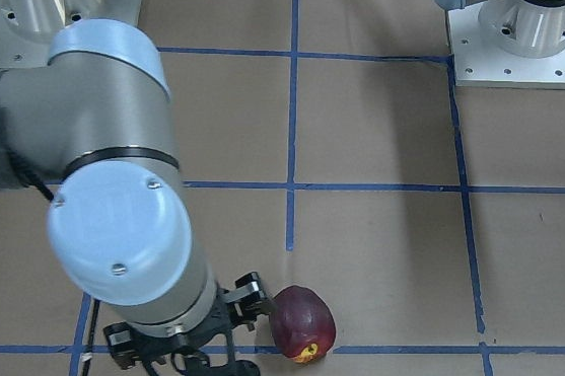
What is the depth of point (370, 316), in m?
0.878
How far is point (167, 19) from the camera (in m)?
1.116
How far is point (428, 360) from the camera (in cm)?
85.5
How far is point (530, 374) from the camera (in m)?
0.853
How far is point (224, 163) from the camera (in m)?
0.984
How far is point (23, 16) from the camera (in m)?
1.040
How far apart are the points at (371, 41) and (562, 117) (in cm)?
31.5
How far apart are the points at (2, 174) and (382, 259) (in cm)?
54.1
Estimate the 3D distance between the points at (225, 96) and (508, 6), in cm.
44.4
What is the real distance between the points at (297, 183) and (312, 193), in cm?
3.0
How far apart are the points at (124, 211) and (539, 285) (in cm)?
63.7
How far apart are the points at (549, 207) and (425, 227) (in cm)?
17.9
